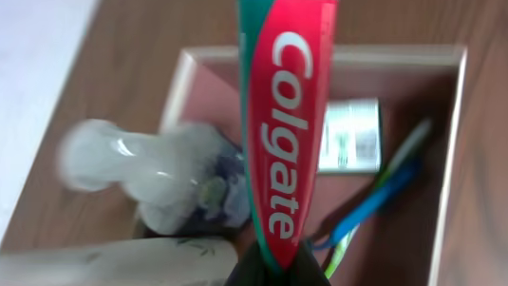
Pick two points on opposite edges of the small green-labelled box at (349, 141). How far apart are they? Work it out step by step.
Actual span: about 5.7 cm
Edge pixels: (349, 100), (349, 173)
Span in pixels = 173 - 100 = 73 px
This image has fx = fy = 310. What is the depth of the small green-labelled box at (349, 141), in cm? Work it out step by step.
Distance = focal length * actual span / span in pixels = 310 * 5.7 / 73 = 24.2 cm
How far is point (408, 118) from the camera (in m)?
0.243
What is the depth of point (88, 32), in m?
0.460
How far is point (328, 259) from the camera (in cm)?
24.4
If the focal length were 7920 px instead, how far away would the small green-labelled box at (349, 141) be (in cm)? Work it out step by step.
Distance = focal length * actual span / span in pixels = 7920 * 5.7 / 73 = 618.4 cm
